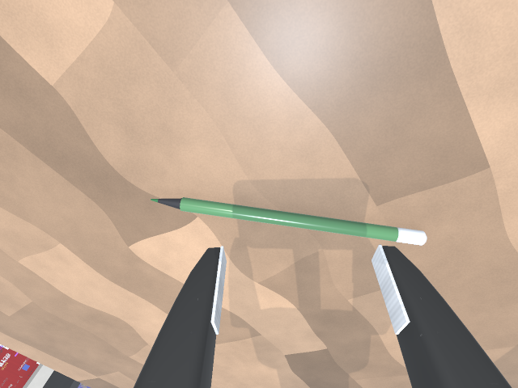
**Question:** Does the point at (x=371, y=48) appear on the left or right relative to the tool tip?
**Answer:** right

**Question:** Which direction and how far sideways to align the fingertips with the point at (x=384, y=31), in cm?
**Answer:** 2.6 centimeters right

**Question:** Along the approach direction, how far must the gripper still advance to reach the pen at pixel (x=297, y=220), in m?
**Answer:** about 0.026 meters

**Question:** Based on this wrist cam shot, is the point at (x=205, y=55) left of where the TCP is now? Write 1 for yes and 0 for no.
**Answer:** 1

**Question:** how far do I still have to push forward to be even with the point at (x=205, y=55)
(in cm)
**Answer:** about 5.0 centimeters

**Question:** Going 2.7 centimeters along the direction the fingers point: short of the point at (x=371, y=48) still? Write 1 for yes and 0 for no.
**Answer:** 1

